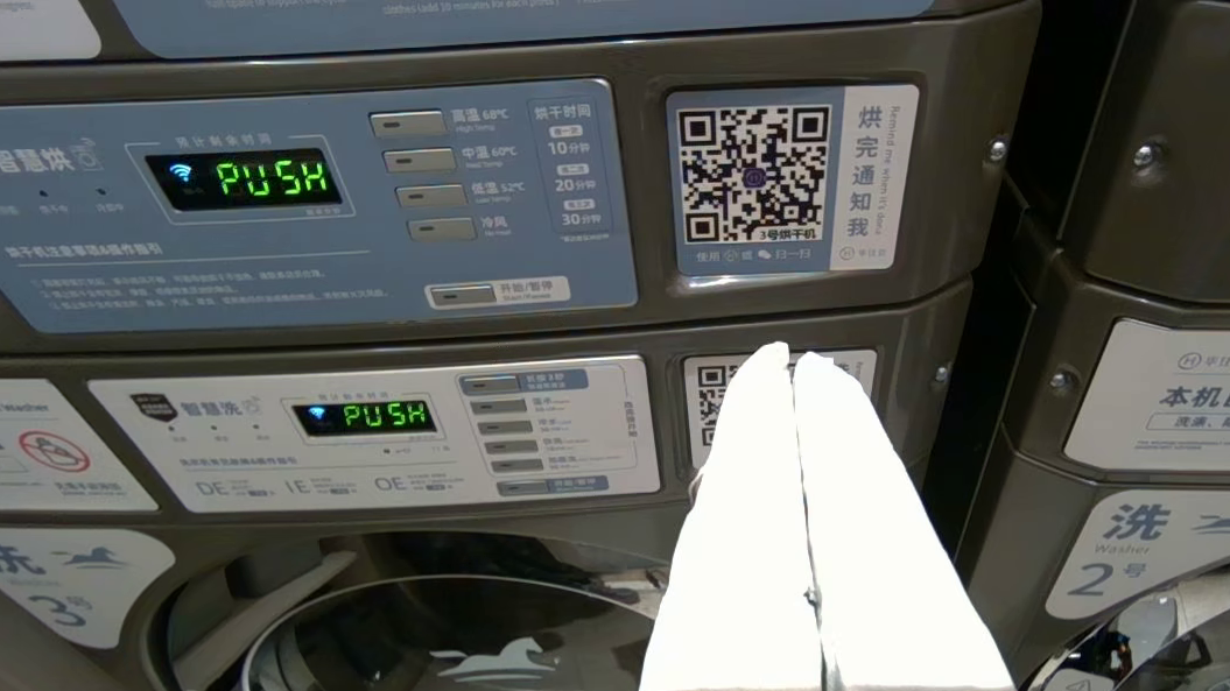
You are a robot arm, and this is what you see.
How wide is the QR-code sticker at (753, 149) from the gripper's point of view (inches)? Number only.
2.4
How far is the QR-code sticker at (753, 149) from me, looking through this camera (inches)? Number only.
12.2
